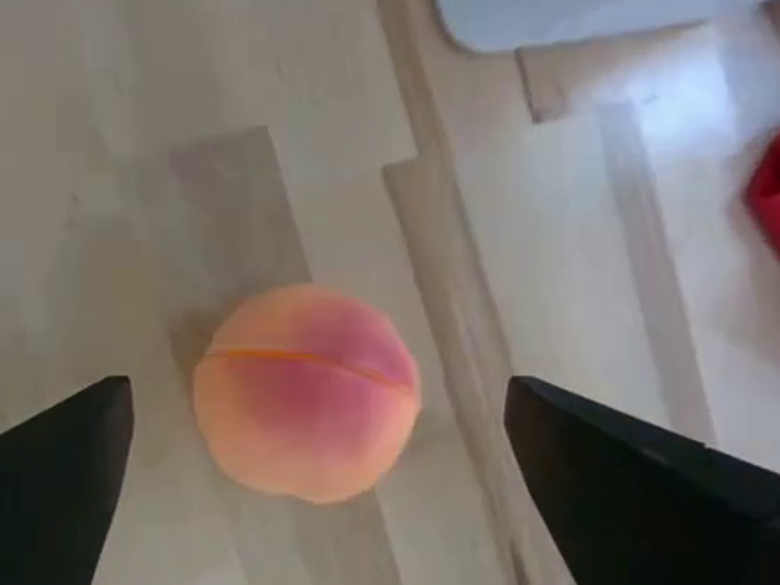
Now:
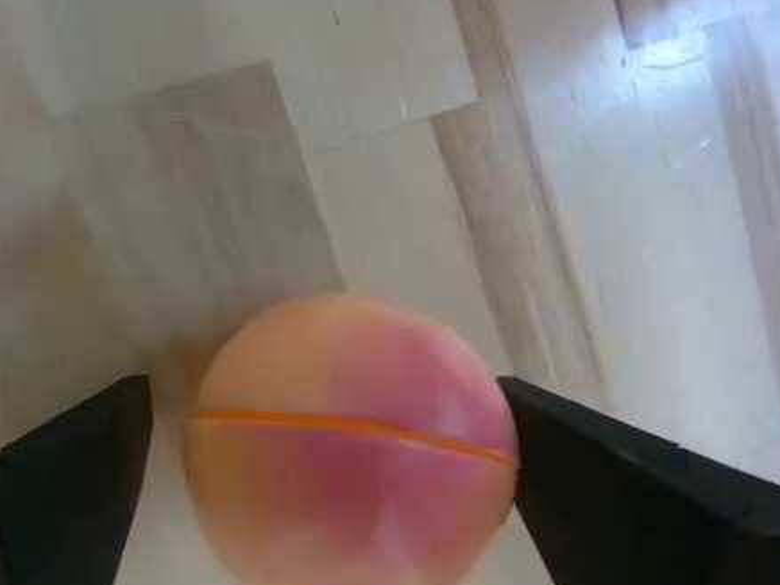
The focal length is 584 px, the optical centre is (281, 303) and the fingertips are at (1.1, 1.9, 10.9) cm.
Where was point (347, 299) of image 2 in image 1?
[312, 287]
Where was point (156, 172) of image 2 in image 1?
[184, 200]
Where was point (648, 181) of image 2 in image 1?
[550, 220]
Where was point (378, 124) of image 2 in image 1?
[343, 171]
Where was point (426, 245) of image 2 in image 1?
[375, 257]
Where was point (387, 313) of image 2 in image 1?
[337, 296]
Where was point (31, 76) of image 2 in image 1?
[103, 134]
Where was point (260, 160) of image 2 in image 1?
[256, 192]
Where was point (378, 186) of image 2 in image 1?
[341, 214]
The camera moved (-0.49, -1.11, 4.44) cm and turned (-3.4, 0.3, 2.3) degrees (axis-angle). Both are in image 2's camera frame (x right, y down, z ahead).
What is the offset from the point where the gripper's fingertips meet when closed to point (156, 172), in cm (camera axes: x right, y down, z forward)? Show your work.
Match in image 1: (184, 200)
Lens distortion: small
Corrected for the turn = (184, 200) rotated by (3.4, -0.3, -2.3) degrees = (175, 168)
Shift in x = 175 - 156 = 19 px
Pixels from centre = 175 - 281 = -106 px
Depth = (focal length * move right - pixels from centre * move ahead) / shift = (584 * (-0.49) - (-106) * 4.44) / 19 = (-286.16 - (-470.64)) / 19 = 184.48 / 19 = 9.7 cm
Right of the camera = (x - centre x) * depth / focal length = (156 - 281) * 9.7 / 584 = -2.1 cm
Down from the camera = (y - centre y) * depth / focal length = (172 - 303) * 9.7 / 584 = -2.2 cm
From the fingertips = (right, down, depth) - fingertips = (-2.1, -2.2, 9.7) - (1.1, 1.9, 10.9) = (-3.2, -4.1, -1.2) cm
Between the fingers? no
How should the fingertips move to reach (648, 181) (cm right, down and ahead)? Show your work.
Match in image 1: (550, 220)
Lens distortion: small
Corrected for the turn = (550, 220) rotated by (3.4, -0.3, -2.3) degrees = (545, 174)
Shift in x = 545 - 648 = -103 px
Pixels from centre = 545 - 281 = 264 px
Depth = (focal length * move right - pixels from centre * move ahead) / shift = (584 * (-0.49) - 264 * 4.44) / (-103) = (-286.16 - 1172.16) / (-103) = -1458.32 / (-103) = 14.2 cm
Right of the camera = (x - centre x) * depth / focal length = (648 - 281) * 14.2 / 584 = 8.9 cm
Down from the camera = (y - centre y) * depth / focal length = (181 - 303) * 14.2 / 584 = -3.0 cm
From the fingertips = (right, down, depth) - fingertips = (8.9, -3.0, 14.2) - (1.1, 1.9, 10.9) = (7.8, -4.9, 3.3) cm
Between the fingers? no
